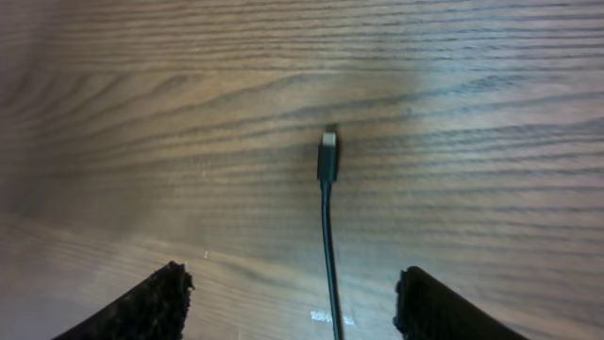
(1) Please say whether the long thin black charger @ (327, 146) lies to the right of the robot's hand.
Solution: Yes.
(2) Tell me the along-axis distance from the gripper's tips to the long thin black charger.
Solution: 3.6 inches.
(3) What vertical offset, in the gripper frame, lies between the long thin black charger and the gripper's approach axis?
Solution: 0.4 inches up.
